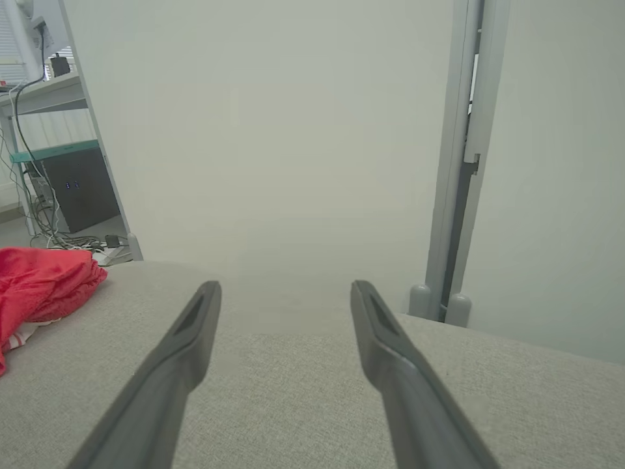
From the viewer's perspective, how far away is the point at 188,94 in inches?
30.83

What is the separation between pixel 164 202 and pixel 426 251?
762mm

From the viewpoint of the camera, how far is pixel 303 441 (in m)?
0.222

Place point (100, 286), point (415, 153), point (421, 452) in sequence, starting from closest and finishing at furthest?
point (421, 452) → point (100, 286) → point (415, 153)

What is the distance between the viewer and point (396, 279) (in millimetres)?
714

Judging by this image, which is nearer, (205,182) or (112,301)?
(112,301)

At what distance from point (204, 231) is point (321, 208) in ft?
1.298

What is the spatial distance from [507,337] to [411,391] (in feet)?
2.251

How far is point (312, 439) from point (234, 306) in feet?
0.717

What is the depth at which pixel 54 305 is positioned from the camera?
373mm

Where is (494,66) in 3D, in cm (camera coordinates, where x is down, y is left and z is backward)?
(-24.8, -26.7, -51.5)

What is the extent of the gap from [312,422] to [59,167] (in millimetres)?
2060

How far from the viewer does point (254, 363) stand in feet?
0.986

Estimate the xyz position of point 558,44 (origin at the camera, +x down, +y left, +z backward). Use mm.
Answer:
(-257, -333, -473)

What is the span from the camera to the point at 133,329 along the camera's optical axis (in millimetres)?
359

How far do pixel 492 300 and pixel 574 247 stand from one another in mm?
157

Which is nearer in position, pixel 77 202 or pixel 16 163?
pixel 16 163

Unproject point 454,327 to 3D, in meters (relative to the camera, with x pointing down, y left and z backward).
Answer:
(0.109, -0.164, -0.384)

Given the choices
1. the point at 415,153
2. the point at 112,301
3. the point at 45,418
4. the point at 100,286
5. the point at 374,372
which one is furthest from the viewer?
the point at 415,153

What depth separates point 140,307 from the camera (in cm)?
40.9

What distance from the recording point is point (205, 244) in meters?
0.952

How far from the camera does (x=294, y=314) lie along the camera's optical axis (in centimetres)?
39.1

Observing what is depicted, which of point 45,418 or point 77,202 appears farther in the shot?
point 77,202
